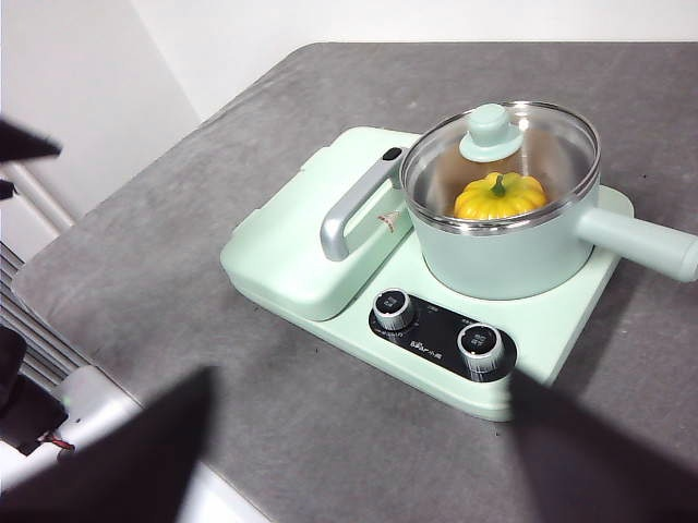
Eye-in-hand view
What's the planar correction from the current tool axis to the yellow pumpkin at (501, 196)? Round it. Right by 12 cm, then down by 3 cm.
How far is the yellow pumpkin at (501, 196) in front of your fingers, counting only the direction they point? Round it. 32 cm.
